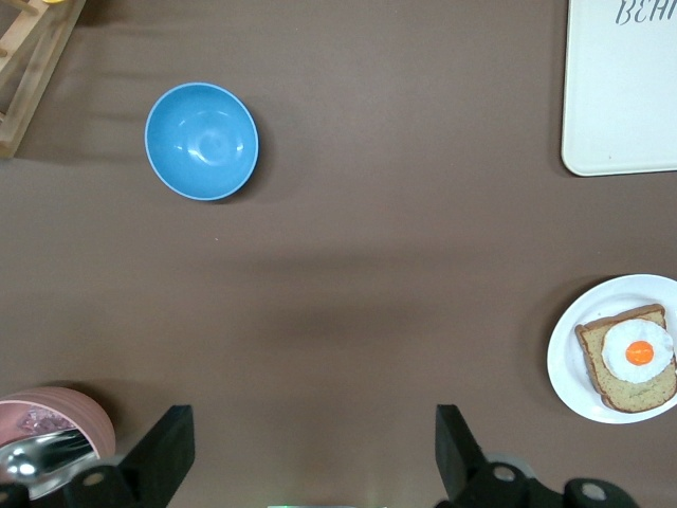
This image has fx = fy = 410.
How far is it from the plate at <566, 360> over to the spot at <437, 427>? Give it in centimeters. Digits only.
53.1
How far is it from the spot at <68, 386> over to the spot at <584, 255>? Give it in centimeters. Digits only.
78.0
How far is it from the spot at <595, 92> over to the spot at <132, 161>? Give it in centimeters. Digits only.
60.6
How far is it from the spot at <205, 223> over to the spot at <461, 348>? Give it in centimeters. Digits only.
40.4
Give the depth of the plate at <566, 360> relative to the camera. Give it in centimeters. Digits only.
58.3
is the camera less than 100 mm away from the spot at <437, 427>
no
